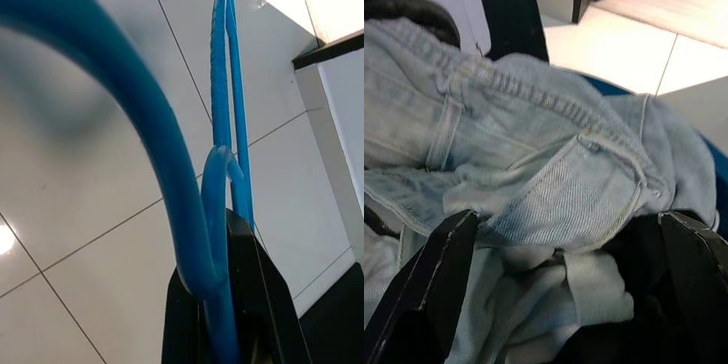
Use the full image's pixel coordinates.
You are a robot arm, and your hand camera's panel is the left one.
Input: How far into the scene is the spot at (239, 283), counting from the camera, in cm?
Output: 7 centimetres.
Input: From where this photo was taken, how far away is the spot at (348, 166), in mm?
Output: 954 millimetres.
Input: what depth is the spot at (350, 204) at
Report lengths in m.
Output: 1.01 metres.
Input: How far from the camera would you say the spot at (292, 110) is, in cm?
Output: 92 centimetres.
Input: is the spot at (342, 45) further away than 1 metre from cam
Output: No.
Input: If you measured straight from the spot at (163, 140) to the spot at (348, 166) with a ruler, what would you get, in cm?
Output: 105 centimetres.
